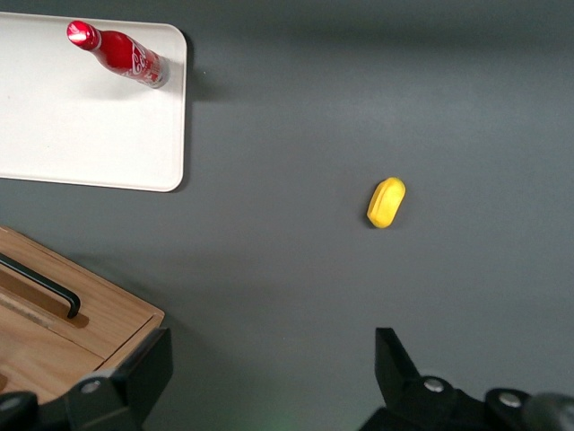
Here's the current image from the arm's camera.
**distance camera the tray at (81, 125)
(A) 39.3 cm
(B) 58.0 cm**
B

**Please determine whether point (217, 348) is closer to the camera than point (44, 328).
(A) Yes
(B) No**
B

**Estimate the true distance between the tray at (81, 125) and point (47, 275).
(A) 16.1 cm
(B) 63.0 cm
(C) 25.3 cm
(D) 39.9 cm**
C

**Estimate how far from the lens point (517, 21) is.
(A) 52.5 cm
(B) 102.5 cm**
A

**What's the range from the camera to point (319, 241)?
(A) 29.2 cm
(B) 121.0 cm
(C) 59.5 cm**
C

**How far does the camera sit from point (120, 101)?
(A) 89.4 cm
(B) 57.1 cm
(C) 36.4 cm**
B

